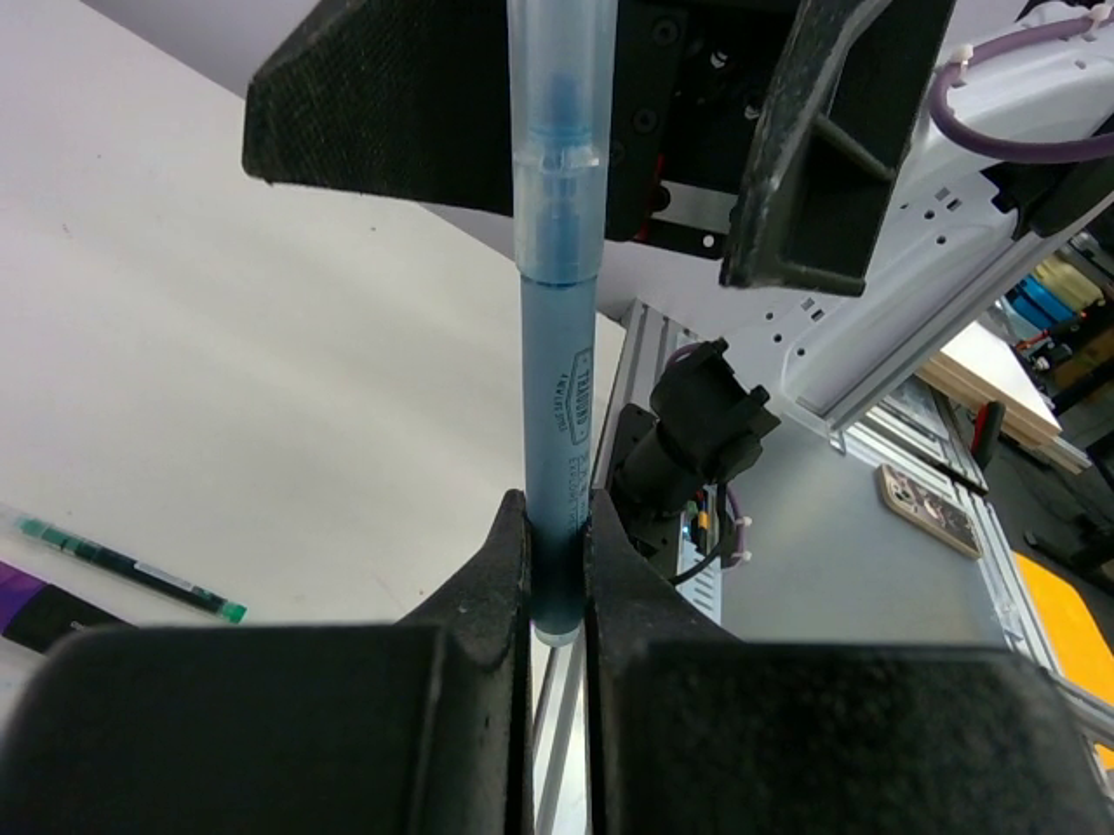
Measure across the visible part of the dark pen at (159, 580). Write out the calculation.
True span: about 11.8 cm
Opposite edges: (17, 521), (245, 617)
Span in the image = sqrt((245 - 17)^2 + (617 - 521)^2) = 247 px
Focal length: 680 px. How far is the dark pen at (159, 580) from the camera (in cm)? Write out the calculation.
Depth = focal length * true span / span in the image = 680 * 11.8 / 247 = 32.5 cm
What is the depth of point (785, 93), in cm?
9.2
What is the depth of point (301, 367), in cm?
49.3
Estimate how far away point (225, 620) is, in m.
0.353
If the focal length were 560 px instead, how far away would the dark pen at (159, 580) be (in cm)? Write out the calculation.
Depth = focal length * true span / span in the image = 560 * 11.8 / 247 = 26.8 cm
